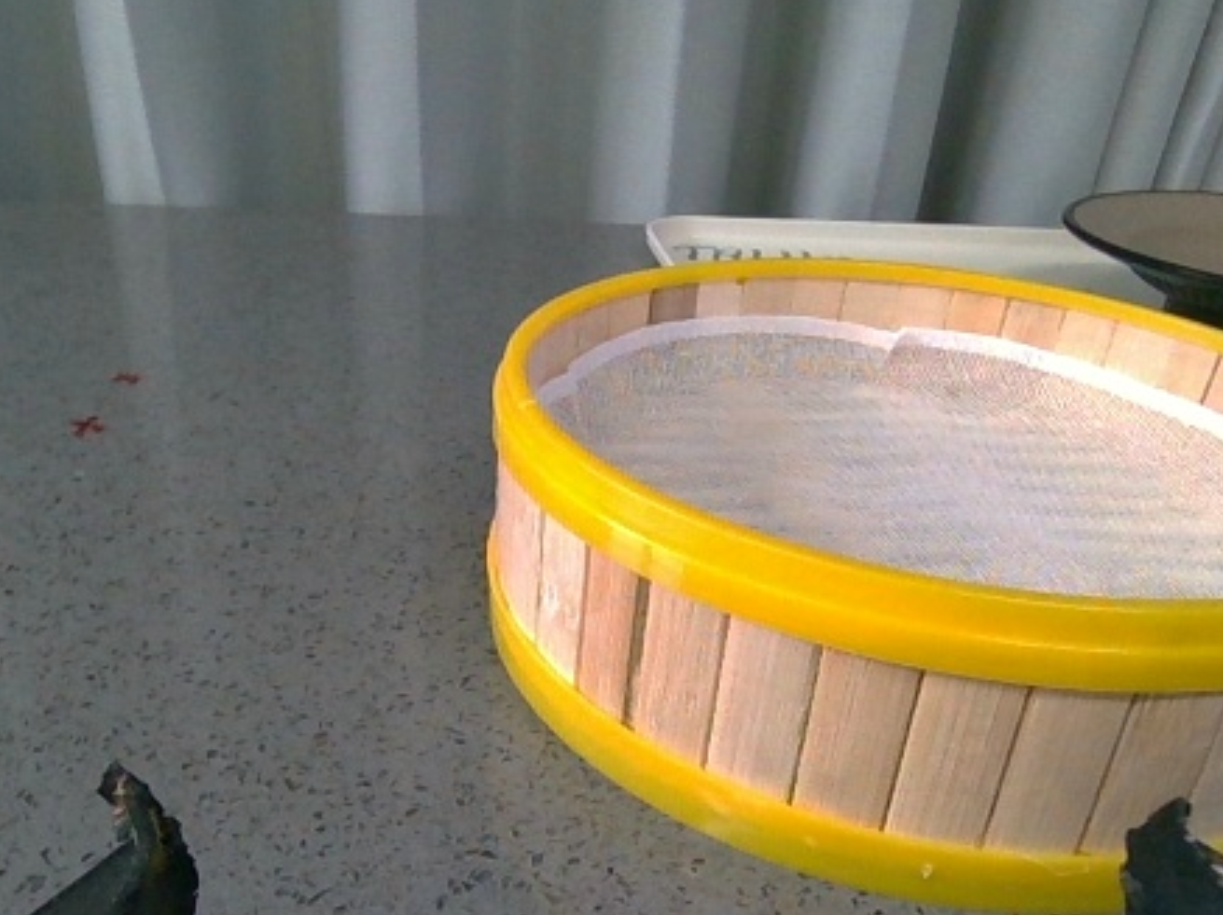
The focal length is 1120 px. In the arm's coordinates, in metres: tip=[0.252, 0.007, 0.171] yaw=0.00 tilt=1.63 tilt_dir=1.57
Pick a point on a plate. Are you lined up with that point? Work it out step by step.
Plate: at (1213, 286)
Where the gripper would land if lowered straight down: below the picture
Error right in the picture: about 0.228 m
Error up in the picture: about 0.325 m
Picture right, in the arm's axes = (cos(yaw), sin(yaw)) = (cos(0.00), sin(0.00)) = (1.000, 0.000)
Picture up, in the arm's axes = (-sin(yaw), cos(yaw)) = (0.000, 1.000)
Move = error right * picture right + error up * picture up = 0.228 * (1.000, 0.000) + 0.325 * (0.000, 1.000) = (0.228, 0.325) m
New position = tip + move = (0.252, 0.007) + (0.228, 0.325) = (0.480, 0.332) m
Distance to move = sqrt(0.228^2 + 0.325^2) = 0.397 m
Lined up (within 0.02 m)? 0.397 >= 0.02, so no
